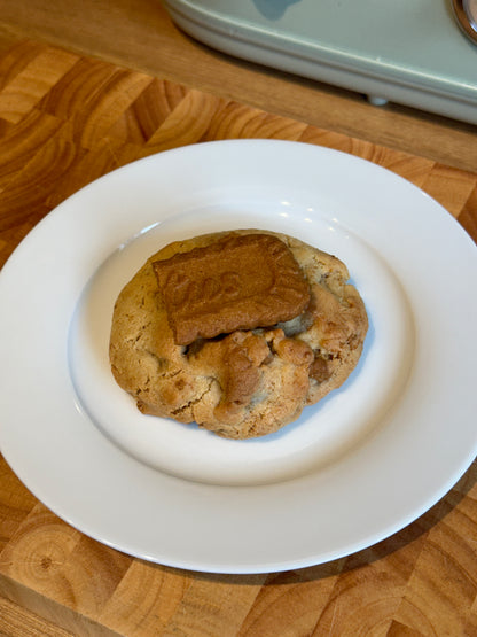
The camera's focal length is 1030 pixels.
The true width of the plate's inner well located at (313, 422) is 11.6 cm.
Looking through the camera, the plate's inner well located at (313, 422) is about 34.1 cm away.
